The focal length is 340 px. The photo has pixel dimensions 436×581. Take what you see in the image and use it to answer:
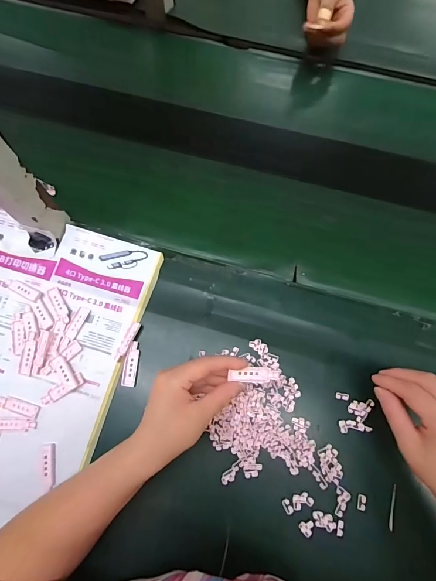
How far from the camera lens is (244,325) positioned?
43.6 centimetres

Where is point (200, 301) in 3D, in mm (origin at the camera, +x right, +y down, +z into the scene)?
(-23, 14, 445)

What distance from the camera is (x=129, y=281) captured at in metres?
0.453

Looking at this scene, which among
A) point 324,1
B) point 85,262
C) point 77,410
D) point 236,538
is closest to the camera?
point 236,538

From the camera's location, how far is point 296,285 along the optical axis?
1.441ft

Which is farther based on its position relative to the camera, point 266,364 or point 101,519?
point 266,364

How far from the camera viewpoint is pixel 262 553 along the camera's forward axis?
36.5 centimetres

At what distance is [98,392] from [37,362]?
8.6 cm

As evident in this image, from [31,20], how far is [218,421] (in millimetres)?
792

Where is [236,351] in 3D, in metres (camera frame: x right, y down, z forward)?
(0.023, 0.078, 0.426)

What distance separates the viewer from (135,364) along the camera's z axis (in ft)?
1.396

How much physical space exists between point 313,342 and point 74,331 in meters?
0.306

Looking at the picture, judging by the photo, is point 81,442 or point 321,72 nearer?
point 81,442

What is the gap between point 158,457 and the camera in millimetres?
321

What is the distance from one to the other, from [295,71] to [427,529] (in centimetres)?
71.7

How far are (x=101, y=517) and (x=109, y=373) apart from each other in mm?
153

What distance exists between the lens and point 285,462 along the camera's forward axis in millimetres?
390

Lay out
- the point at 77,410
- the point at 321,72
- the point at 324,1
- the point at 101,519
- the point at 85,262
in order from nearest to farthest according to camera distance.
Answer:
the point at 101,519
the point at 77,410
the point at 85,262
the point at 324,1
the point at 321,72

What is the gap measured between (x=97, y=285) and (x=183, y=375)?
20.2 centimetres

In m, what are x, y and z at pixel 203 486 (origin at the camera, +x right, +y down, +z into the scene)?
(-0.016, 0.225, 0.383)

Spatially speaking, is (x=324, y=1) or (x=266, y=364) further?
(x=324, y=1)

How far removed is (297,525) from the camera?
0.374m

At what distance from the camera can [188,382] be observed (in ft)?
1.070
